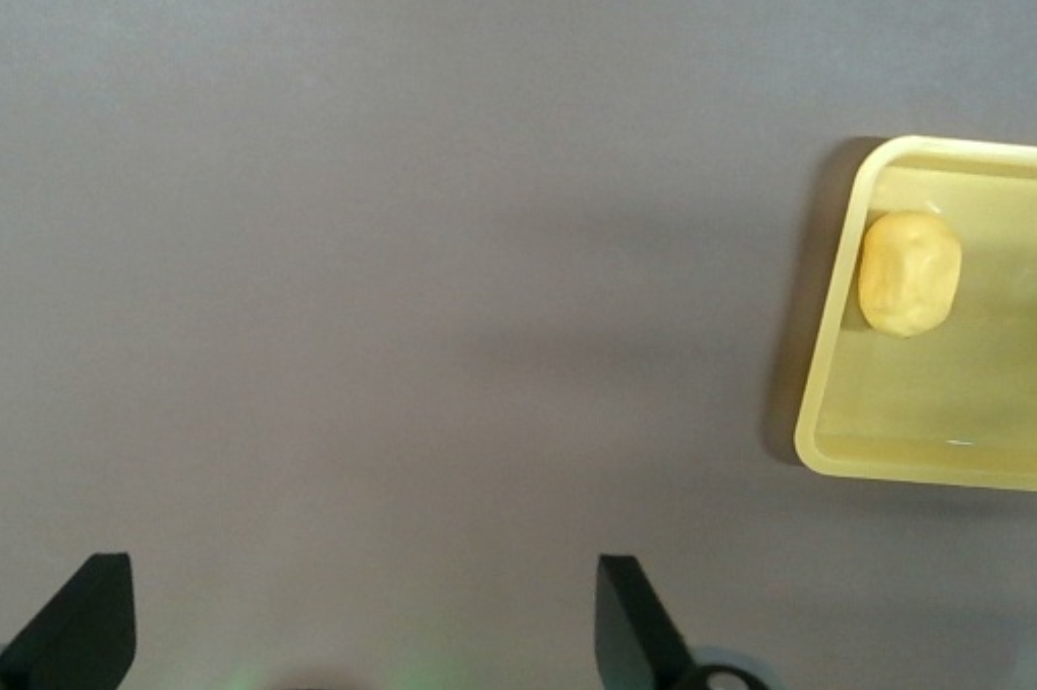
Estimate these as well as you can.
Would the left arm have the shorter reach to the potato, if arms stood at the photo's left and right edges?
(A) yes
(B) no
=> B
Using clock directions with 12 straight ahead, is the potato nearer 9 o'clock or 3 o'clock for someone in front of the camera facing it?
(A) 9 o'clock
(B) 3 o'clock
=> A
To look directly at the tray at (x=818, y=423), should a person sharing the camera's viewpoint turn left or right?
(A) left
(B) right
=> B
